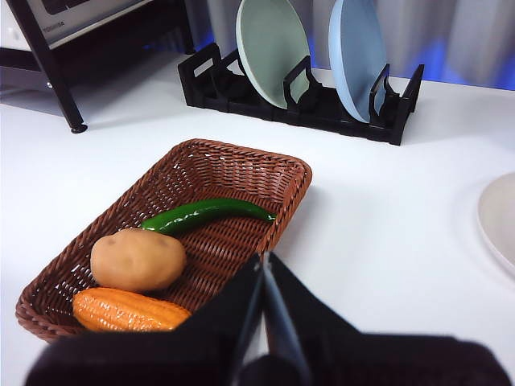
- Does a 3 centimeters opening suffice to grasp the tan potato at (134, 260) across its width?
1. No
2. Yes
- 1
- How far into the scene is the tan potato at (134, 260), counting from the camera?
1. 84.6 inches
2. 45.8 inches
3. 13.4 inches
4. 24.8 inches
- 3
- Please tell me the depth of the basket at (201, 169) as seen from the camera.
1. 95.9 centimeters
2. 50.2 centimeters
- 2
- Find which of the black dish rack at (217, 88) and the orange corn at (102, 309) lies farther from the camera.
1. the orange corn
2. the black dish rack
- 2
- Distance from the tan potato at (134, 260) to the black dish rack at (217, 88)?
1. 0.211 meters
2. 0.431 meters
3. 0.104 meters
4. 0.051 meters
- 2
